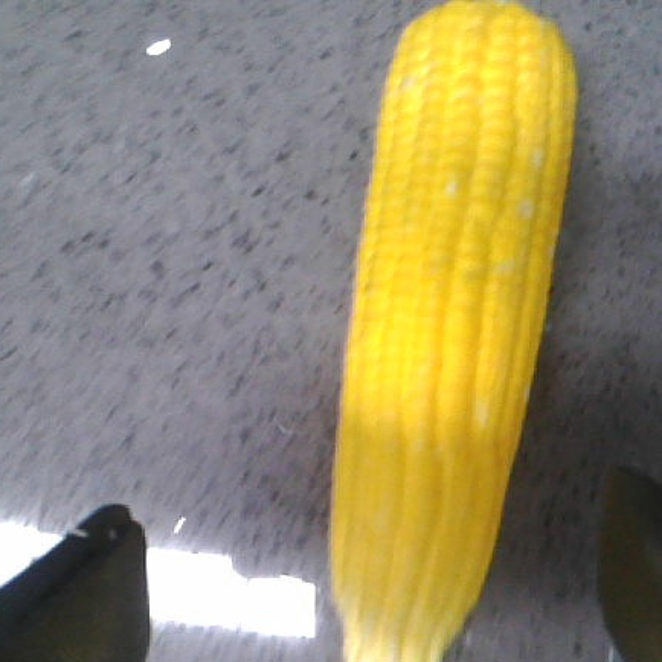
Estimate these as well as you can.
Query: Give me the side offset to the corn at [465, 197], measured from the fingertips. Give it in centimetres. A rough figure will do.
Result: 2 right
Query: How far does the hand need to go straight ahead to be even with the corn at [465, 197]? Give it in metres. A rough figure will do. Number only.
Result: 0.08
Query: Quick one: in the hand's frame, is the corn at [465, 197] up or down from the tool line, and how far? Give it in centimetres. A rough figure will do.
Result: 4 up
